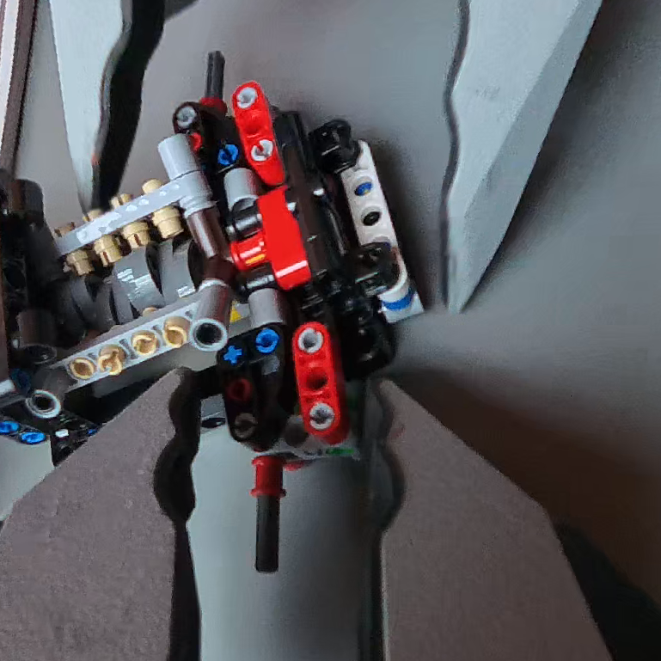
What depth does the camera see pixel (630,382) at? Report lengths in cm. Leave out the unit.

14.3

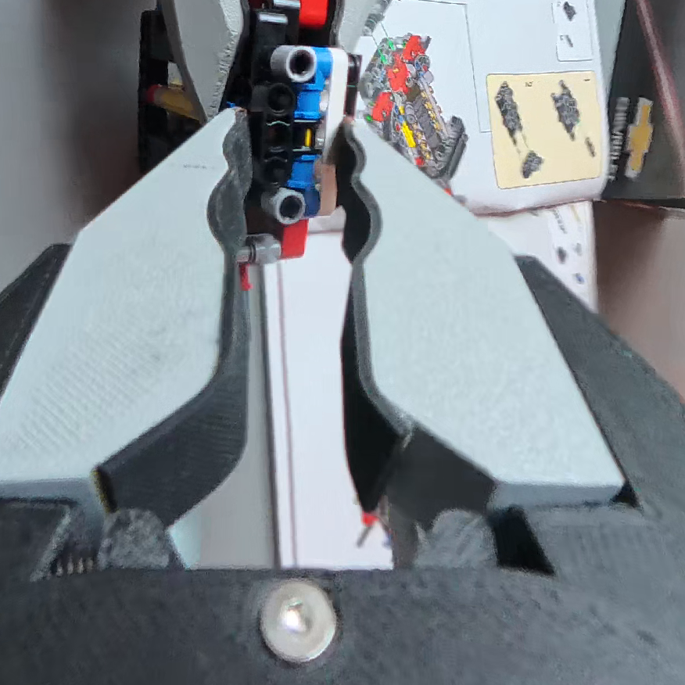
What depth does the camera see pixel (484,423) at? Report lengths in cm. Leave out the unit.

7.5

